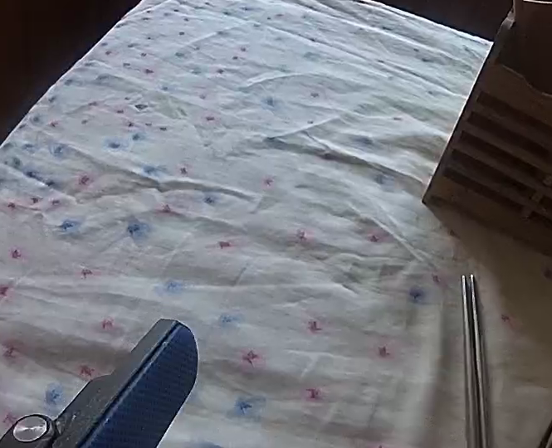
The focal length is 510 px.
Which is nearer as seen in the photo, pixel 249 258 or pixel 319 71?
pixel 249 258

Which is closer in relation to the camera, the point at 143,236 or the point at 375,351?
the point at 375,351

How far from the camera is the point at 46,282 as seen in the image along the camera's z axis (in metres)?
0.256

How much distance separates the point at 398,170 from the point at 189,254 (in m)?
0.168

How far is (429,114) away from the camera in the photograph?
0.429 meters

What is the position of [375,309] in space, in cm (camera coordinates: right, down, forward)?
(5.4, 4.9, 28.2)

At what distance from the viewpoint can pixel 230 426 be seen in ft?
0.734

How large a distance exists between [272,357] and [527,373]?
0.146 metres

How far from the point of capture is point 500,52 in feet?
0.867

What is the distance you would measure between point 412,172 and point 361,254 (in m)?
0.096

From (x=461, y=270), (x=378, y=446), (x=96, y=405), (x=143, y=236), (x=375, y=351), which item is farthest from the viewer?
(x=461, y=270)

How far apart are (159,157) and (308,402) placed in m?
0.184

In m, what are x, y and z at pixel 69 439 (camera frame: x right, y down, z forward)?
(-0.037, 0.037, 0.078)

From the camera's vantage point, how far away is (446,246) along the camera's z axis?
32.3cm

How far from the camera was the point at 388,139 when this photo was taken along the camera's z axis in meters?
0.390

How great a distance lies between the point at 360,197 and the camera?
33.9cm

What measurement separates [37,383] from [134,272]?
82mm

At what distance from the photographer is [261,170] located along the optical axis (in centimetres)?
34.1

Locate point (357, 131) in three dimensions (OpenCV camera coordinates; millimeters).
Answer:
(62, -72, 390)

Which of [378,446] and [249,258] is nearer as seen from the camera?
[378,446]

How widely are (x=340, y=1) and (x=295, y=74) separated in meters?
0.187

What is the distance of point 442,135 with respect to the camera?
1.349 ft

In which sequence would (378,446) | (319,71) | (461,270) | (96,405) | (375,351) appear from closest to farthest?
(96,405), (378,446), (375,351), (461,270), (319,71)
